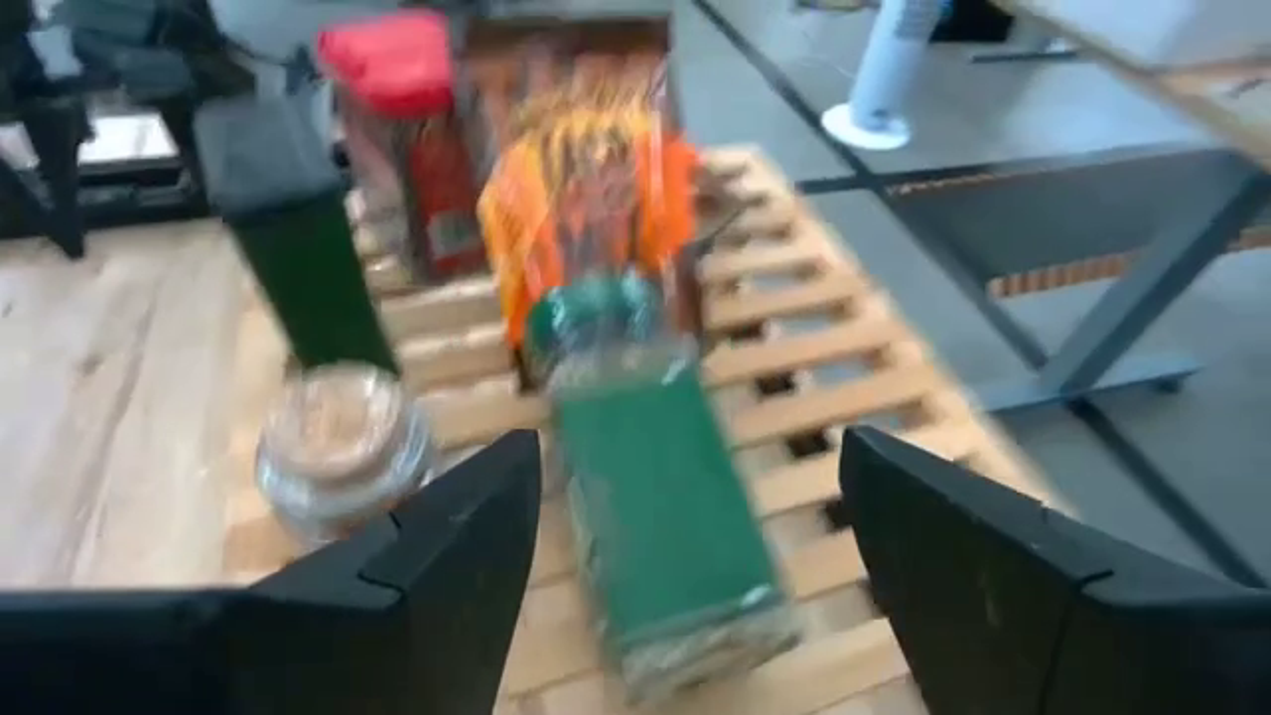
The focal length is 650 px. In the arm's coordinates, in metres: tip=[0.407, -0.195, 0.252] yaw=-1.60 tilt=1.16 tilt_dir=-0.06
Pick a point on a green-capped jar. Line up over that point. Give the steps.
Green-capped jar: pixel (656, 487)
Where the gripper would land: (661, 591)
Gap right in the picture ≈ -0.001 m
Gap up in the picture ≈ 0.023 m
Picture right, in the arm's axes = (cos(yaw), sin(yaw)) = (cos(-1.60), sin(-1.60)) = (-0.029, -1.000)
Picture up, in the arm's axes = (-sin(yaw), cos(yaw)) = (1.000, -0.029)
Move = gap right × picture right + gap up × picture up = -0.001 × (-0.029, -1.000) + 0.023 × (1.000, -0.029) = (0.023, 0.000) m
New position = tip + move = (0.407, -0.195) + (0.023, 0.000) = (0.430, -0.195) m
Length of the move = √(0.023² + 0.000²) = 0.023 m
Lined up before moving (within 0.02 m)? 0.023 ≥ 0.02, so no
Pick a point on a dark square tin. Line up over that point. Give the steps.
Dark square tin: pixel (298, 227)
Where the gripper would land: (661, 591)
Gap right in the picture ≈ -0.095 m
Gap up in the picture ≈ 0.077 m
Picture right, in the arm's axes = (cos(yaw), sin(yaw)) = (cos(-1.60), sin(-1.60)) = (-0.029, -1.000)
Picture up, in the arm's axes = (-sin(yaw), cos(yaw)) = (1.000, -0.029)
Move = gap right × picture right + gap up × picture up = -0.095 × (-0.029, -1.000) + 0.077 × (1.000, -0.029) = (0.080, 0.093) m
New position = tip + move = (0.407, -0.195) + (0.080, 0.093) = (0.487, -0.102) m
Length of the move = √(0.080² + 0.093²) = 0.123 m
Lined up before moving (within 0.02 m)? 0.123 ≥ 0.02, so no
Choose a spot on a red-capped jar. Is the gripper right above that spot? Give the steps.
Red-capped jar: pixel (408, 147)
Where the gripper would land: (661, 591)
Gap right in the picture ≈ -0.082 m
Gap up in the picture ≈ 0.135 m
Picture right, in the arm's axes = (cos(yaw), sin(yaw)) = (cos(-1.60), sin(-1.60)) = (-0.029, -1.000)
Picture up, in the arm's axes = (-sin(yaw), cos(yaw)) = (1.000, -0.029)
Move = gap right × picture right + gap up × picture up = -0.082 × (-0.029, -1.000) + 0.135 × (1.000, -0.029) = (0.137, 0.078) m
New position = tip + move = (0.407, -0.195) + (0.137, 0.078) = (0.544, -0.117) m
Length of the move = √(0.137² + 0.078²) = 0.158 m
Lined up (within 0.02 m)? 0.158 ≥ 0.02, so no
